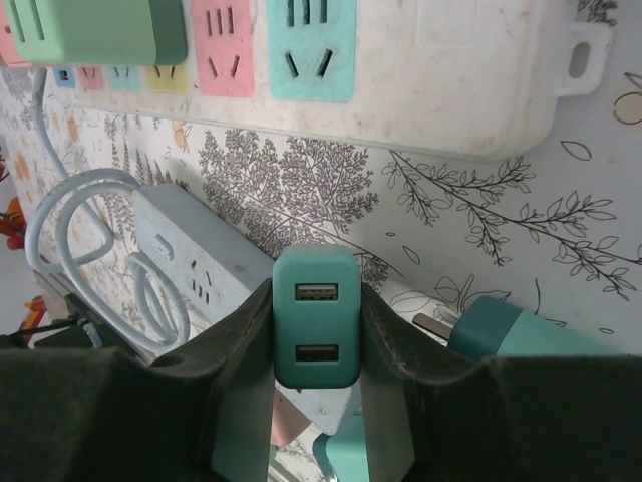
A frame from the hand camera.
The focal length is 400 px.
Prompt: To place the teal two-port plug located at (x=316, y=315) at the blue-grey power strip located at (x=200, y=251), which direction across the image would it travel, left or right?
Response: left

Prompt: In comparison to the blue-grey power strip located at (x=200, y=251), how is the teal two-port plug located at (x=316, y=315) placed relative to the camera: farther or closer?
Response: closer

